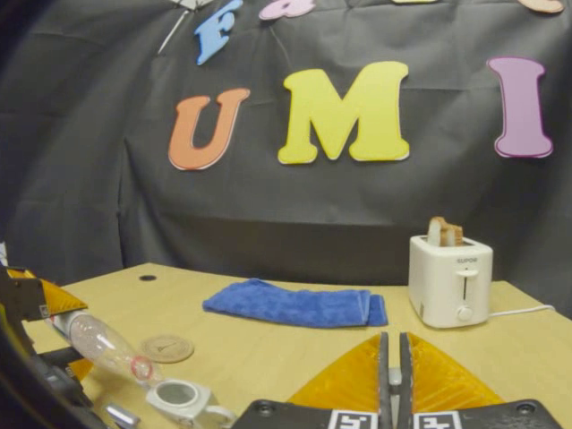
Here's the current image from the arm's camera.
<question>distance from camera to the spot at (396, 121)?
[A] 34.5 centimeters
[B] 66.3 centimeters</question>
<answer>[B] 66.3 centimeters</answer>
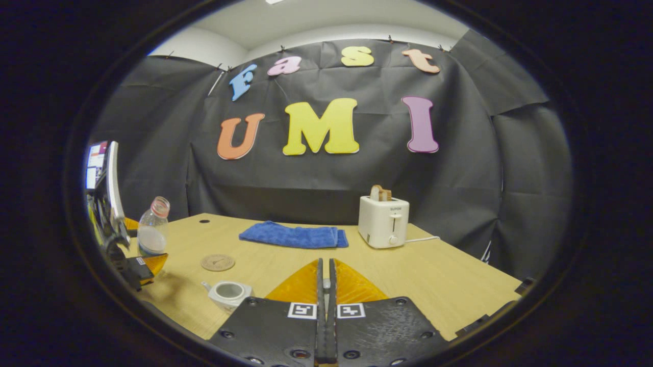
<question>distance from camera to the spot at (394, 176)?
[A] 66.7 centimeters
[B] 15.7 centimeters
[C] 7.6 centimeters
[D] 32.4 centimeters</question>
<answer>[A] 66.7 centimeters</answer>
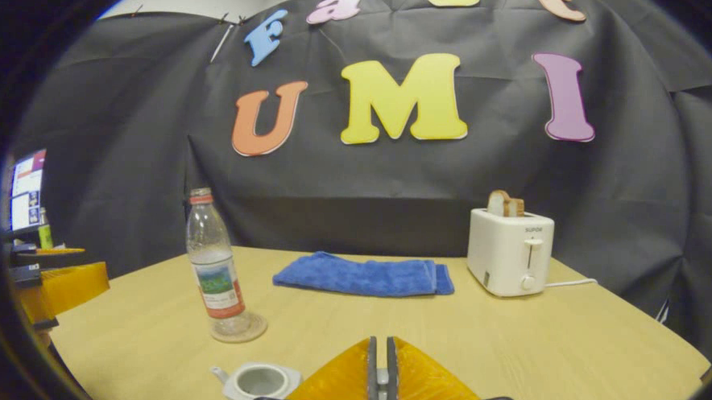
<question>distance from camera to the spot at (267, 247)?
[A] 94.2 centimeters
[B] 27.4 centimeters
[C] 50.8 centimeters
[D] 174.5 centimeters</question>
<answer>[A] 94.2 centimeters</answer>
